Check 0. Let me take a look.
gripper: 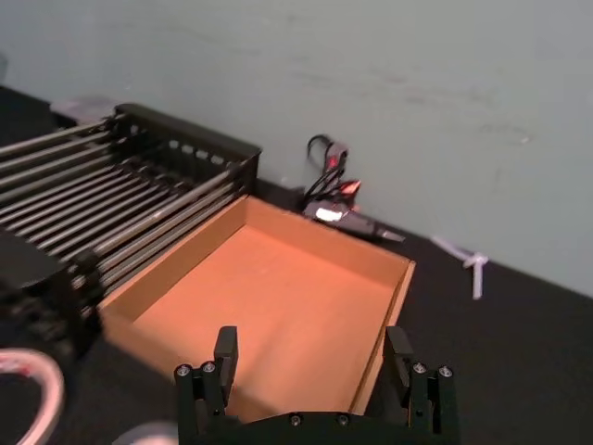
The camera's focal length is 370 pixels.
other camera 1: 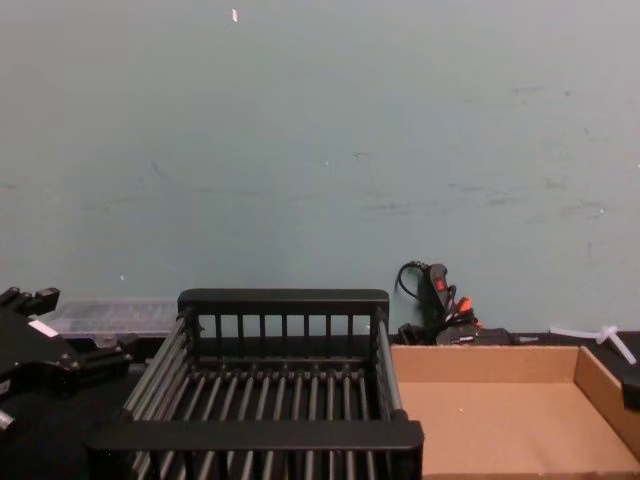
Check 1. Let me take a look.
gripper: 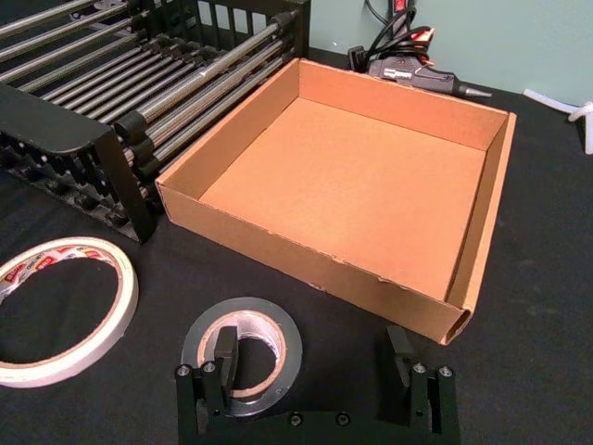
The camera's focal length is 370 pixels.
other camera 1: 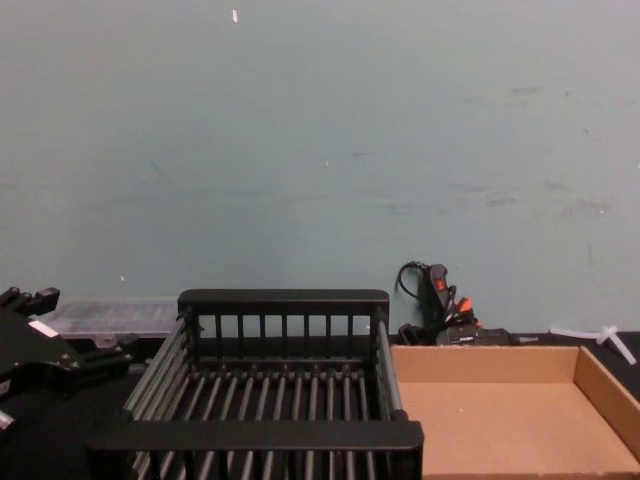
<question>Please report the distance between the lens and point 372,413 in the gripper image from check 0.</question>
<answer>27.0 cm</answer>
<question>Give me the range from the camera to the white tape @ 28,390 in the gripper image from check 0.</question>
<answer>24.8 cm</answer>
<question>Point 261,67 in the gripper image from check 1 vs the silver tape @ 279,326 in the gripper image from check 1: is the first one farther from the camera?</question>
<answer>yes</answer>
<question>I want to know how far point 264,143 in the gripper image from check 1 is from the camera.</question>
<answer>32.4 cm</answer>
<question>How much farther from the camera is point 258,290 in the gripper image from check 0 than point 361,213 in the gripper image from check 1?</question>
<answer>8.5 cm</answer>
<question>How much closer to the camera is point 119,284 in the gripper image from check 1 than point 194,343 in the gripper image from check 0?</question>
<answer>7.9 cm</answer>
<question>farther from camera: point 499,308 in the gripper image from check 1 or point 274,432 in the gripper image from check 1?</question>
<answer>point 499,308 in the gripper image from check 1</answer>
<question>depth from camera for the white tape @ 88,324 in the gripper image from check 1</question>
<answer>21.1 cm</answer>
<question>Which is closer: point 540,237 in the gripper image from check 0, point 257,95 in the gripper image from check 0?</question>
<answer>point 540,237 in the gripper image from check 0</answer>
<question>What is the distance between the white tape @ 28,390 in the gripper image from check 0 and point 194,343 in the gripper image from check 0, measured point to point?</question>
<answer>11.2 cm</answer>
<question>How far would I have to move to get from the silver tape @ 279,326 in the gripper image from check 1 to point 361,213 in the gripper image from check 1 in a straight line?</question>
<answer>11.2 cm</answer>
